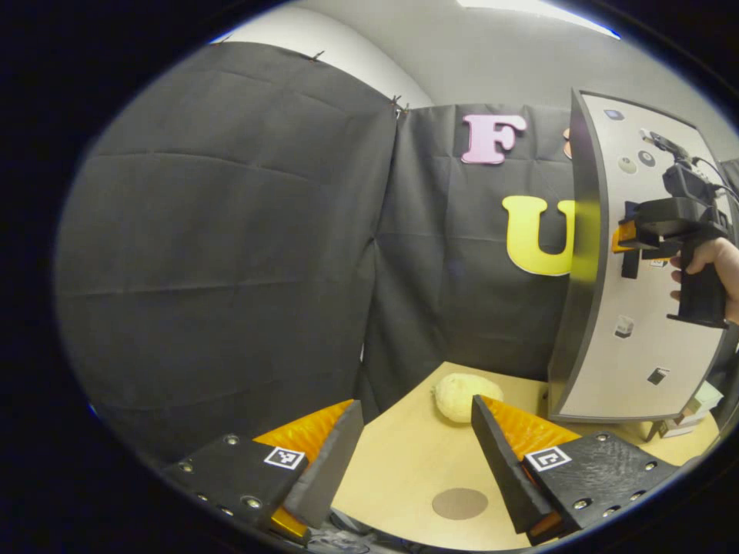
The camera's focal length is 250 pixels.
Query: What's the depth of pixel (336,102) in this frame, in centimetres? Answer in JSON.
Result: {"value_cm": 92.2}
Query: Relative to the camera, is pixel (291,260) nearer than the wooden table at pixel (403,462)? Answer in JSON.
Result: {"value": false}
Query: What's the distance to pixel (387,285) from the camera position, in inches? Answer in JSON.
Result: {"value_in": 43.6}
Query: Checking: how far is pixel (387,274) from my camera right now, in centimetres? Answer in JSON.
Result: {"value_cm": 110.7}
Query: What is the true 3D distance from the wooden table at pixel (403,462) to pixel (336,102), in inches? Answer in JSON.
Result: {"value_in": 61.5}
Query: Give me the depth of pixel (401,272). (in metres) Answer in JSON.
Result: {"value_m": 1.066}
